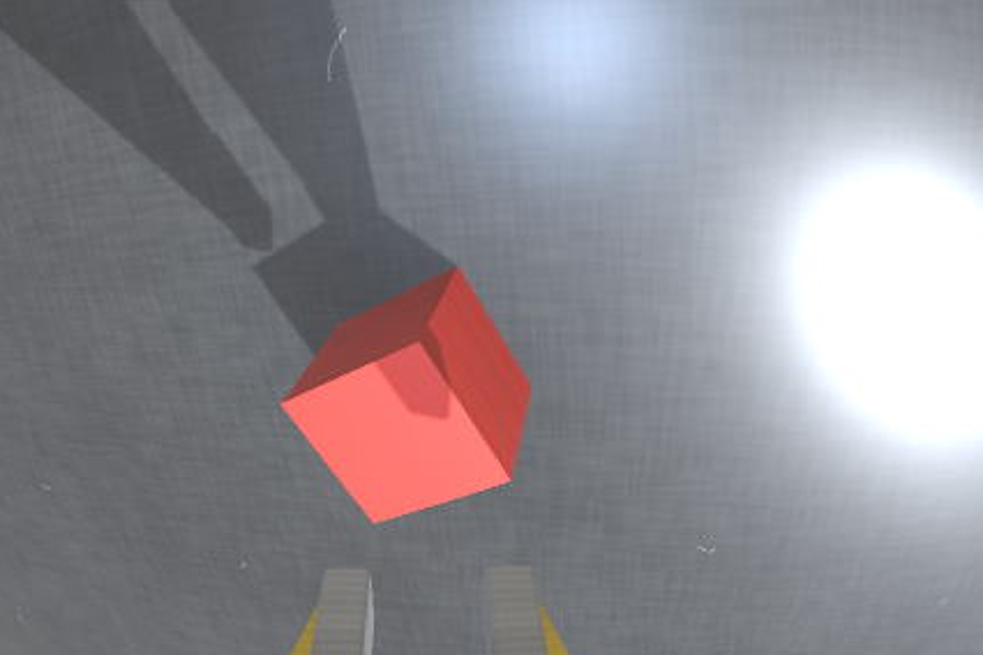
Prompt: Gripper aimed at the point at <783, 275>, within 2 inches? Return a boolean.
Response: false

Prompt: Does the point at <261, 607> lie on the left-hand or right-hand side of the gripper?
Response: Left for the point at <261, 607>.

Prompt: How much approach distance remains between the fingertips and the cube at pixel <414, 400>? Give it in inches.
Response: Approximately 1.5 inches.

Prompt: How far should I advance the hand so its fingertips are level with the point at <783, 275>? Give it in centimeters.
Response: Approximately 5.2 centimeters.

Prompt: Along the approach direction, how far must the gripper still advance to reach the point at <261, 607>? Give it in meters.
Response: Around 0.113 meters to go.

